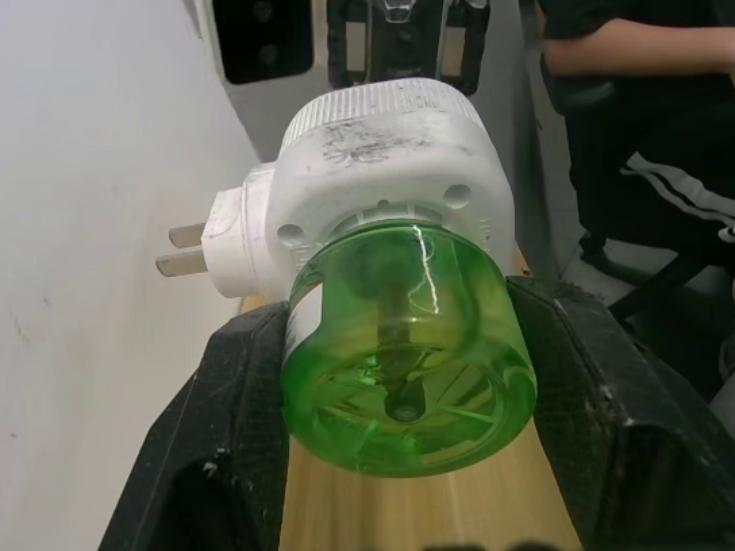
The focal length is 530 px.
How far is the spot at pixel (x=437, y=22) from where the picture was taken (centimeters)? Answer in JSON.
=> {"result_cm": 17.1}
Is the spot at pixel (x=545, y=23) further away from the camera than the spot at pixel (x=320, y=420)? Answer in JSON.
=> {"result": true}
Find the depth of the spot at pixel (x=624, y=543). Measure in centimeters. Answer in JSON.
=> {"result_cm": 6.8}
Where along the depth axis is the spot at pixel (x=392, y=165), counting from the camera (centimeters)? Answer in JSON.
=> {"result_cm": 9.5}
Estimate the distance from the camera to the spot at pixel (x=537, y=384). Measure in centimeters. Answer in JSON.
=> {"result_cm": 8.6}
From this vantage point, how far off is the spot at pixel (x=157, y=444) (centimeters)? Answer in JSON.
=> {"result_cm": 6.4}
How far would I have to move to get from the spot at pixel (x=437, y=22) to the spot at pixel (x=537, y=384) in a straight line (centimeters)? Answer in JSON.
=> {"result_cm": 13.1}
